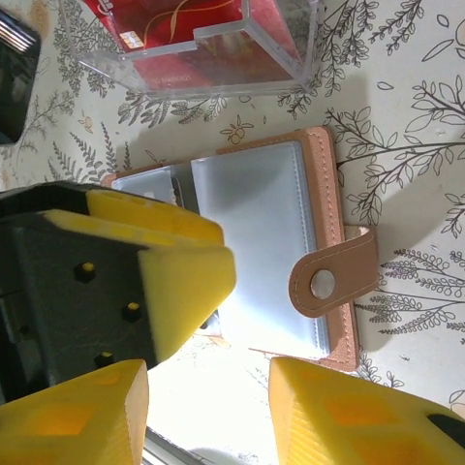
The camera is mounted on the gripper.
Horizontal alignment with the card holder located at (333, 268) requires moving which way, left or right? Reply in plain English. Easy: right.
What's the approach distance from the fingertips to the card holder located at (333, 268)? Reply in plain English. I'd say 4 cm.
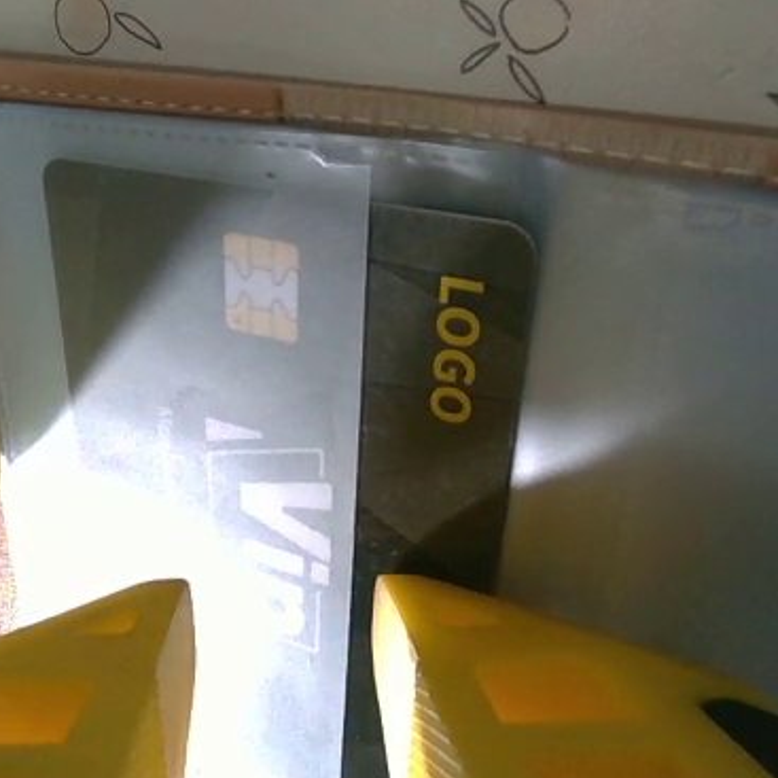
Horizontal alignment with the dark credit card located at (452, 276) requires moving which way, left or right? Reply in plain English. Easy: right.
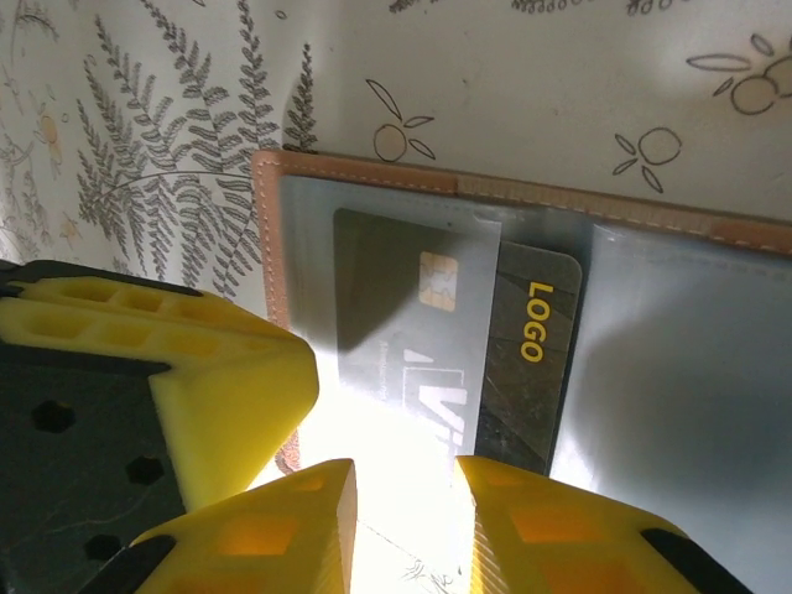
Horizontal alignment with the dark credit card located at (537, 281) requires moving which way, left or right? Reply in plain English. Easy: right.
